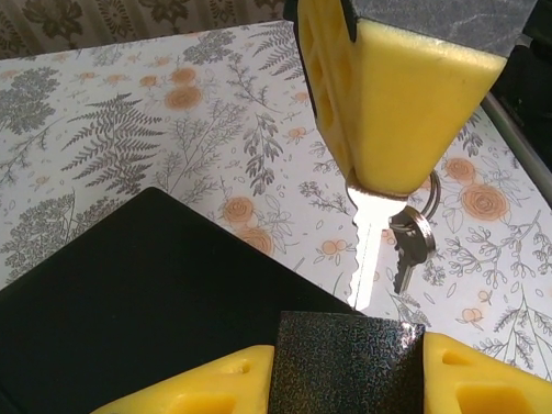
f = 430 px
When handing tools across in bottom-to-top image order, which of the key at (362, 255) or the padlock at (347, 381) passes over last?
The key.
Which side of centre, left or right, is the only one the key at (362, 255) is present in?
Right.
